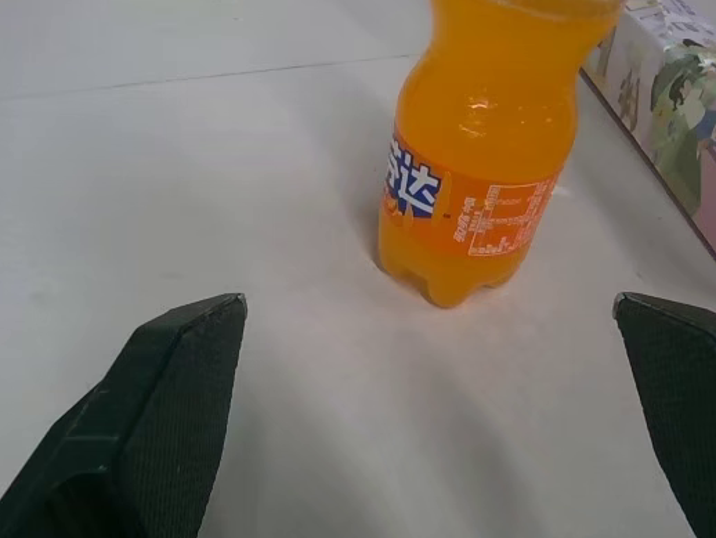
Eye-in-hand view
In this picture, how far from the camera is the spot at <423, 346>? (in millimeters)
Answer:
192
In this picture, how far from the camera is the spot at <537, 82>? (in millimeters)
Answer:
148
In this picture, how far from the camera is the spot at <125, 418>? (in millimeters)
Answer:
62
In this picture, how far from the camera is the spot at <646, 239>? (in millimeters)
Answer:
247
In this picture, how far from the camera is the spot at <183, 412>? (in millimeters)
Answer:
72
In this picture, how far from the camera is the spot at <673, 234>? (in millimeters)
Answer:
253
